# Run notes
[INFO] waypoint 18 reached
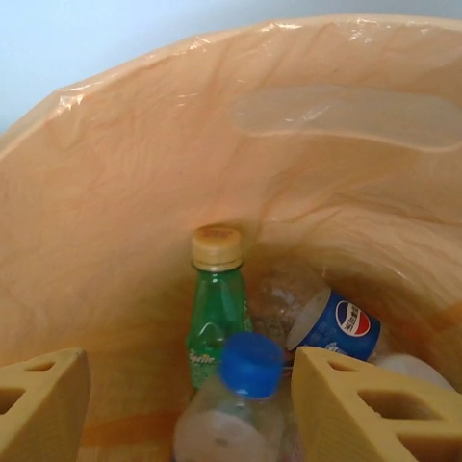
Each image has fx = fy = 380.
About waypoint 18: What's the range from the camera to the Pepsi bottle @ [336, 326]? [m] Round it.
0.26 metres
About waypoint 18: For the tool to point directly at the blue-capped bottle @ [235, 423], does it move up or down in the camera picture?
down
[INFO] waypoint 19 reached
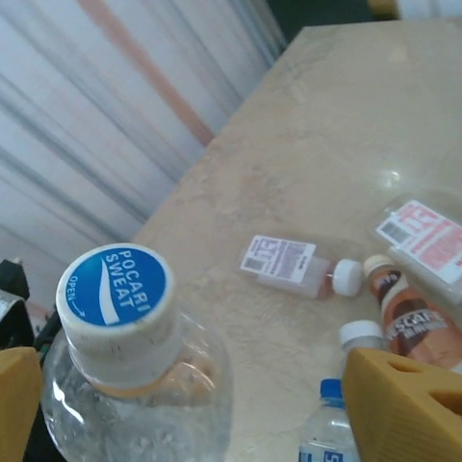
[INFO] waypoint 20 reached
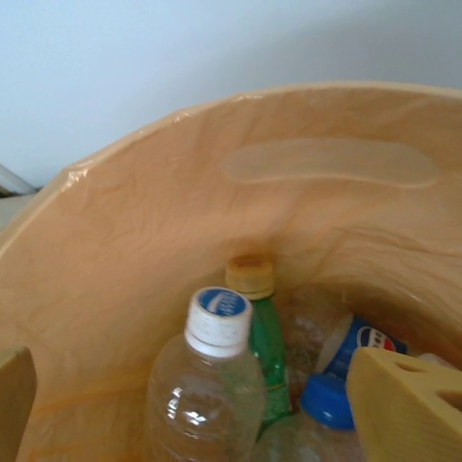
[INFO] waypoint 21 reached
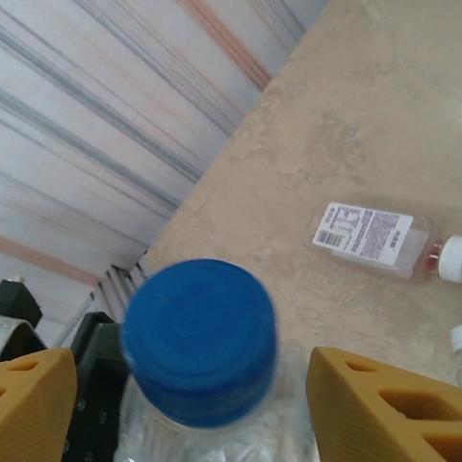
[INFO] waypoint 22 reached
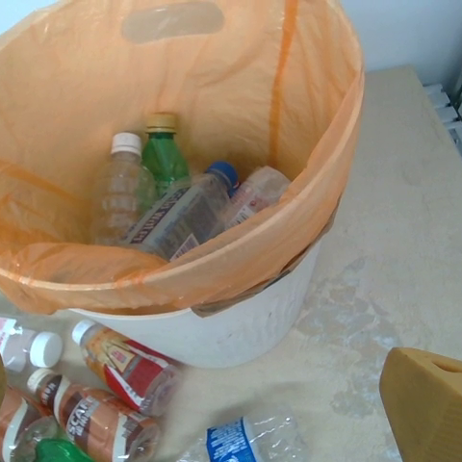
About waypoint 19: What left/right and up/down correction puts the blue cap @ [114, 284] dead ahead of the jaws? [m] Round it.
left: 0.02 metres / up: 0.02 metres
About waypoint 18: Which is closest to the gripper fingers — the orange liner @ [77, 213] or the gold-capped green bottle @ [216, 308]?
the orange liner
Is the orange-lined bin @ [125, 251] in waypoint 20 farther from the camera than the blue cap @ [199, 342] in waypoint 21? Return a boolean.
true
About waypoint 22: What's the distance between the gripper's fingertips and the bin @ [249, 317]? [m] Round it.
0.18 metres
